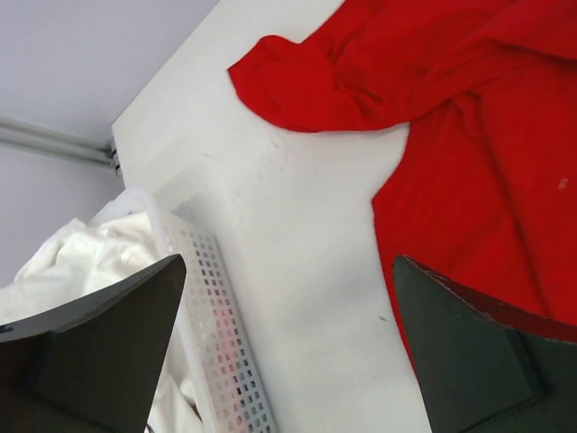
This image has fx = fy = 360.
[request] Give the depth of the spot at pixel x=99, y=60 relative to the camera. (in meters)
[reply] Approximately 0.470 meters
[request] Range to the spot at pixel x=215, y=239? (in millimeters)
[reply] Approximately 419 millimeters
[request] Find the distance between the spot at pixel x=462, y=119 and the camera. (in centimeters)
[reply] Approximately 27.1 centimeters
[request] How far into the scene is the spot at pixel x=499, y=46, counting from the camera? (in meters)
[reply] Approximately 0.245 meters
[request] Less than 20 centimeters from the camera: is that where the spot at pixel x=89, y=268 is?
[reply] No
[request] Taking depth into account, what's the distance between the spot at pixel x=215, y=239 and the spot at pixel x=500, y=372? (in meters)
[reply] Approximately 0.371 meters
